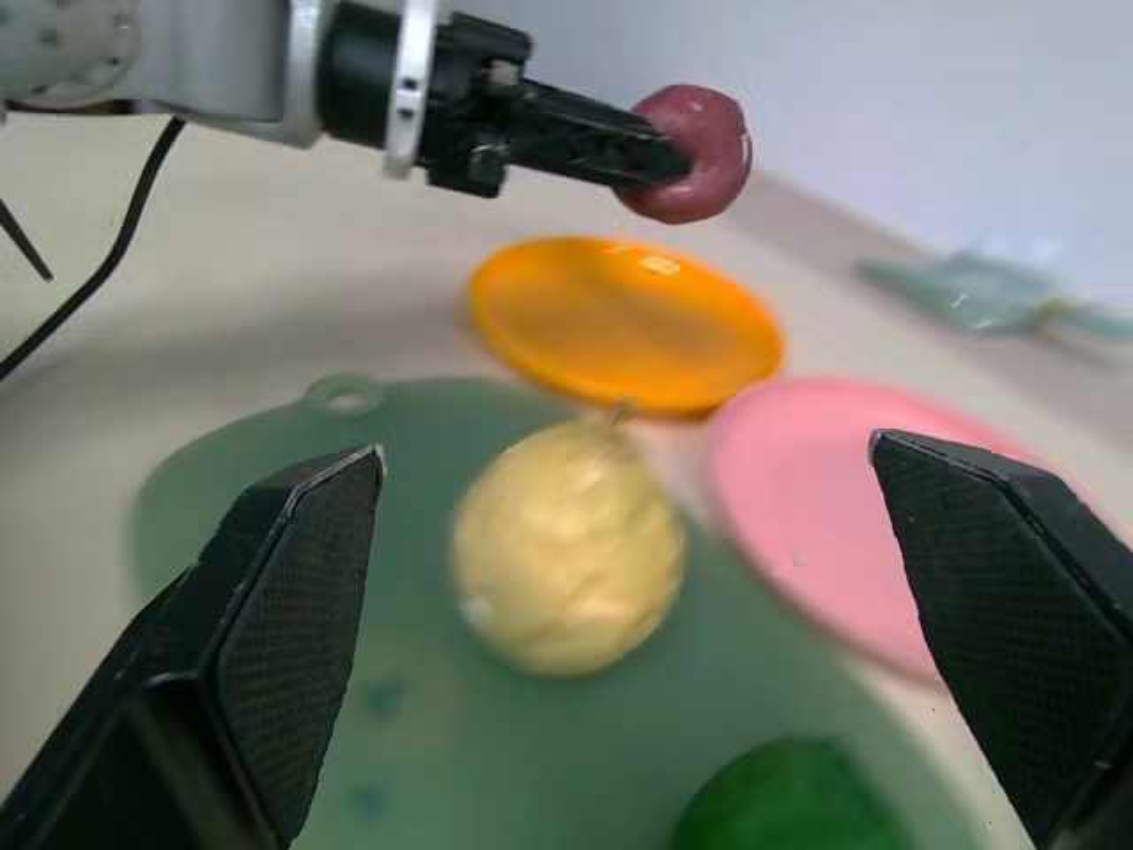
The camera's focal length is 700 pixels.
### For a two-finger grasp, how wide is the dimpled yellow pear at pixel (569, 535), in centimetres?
7.4 centimetres

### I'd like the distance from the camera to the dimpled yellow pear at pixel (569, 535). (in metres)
0.203 metres

